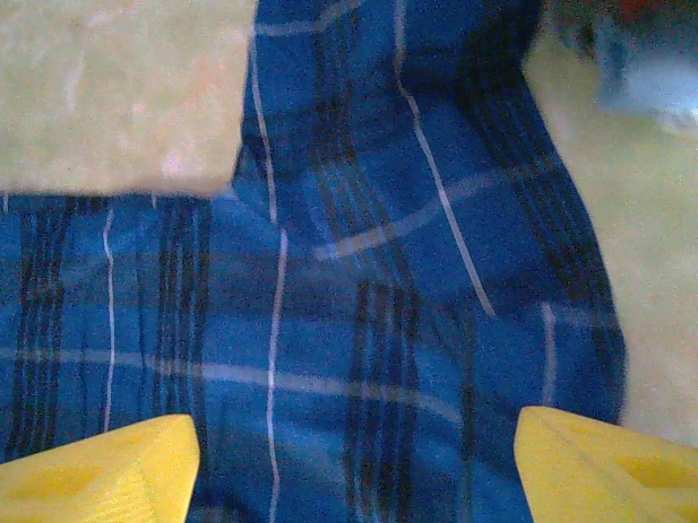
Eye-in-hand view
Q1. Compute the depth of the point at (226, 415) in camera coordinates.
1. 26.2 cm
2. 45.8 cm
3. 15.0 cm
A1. 1

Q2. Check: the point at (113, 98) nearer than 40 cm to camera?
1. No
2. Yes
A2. 2

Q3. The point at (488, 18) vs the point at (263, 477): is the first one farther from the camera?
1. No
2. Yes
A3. 1

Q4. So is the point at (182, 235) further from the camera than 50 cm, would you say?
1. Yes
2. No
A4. 2

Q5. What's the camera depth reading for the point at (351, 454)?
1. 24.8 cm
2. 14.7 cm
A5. 1

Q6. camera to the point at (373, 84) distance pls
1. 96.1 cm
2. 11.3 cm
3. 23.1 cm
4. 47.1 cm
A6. 3

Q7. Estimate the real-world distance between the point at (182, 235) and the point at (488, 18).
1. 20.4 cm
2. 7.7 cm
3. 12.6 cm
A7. 1

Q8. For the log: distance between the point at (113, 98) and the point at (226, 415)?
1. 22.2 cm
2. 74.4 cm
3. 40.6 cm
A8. 1

